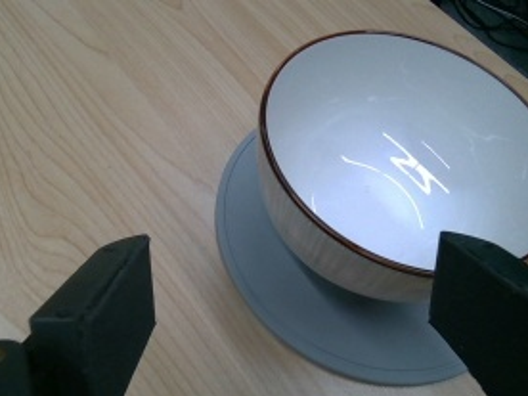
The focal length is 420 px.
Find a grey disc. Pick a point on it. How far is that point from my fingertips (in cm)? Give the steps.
Where the fingertips would meet: pixel (292, 253), depth ≈ 11.2 cm
Grey disc: pixel (366, 337), depth ≈ 18.1 cm
Forward = object depth - fingertip depth = 18.1 - 11.2 = 6.9 cm
Right of the fingertips ≈ 3.8 cm
Down from the fingertips ≈ 4.1 cm
Straight-line distance = √(forward² + right² + down²) = √(6.9² + 3.8² + 4.1²) = 8.9 cm
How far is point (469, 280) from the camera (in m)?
0.08
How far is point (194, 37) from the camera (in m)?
0.27
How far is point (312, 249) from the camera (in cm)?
13.9
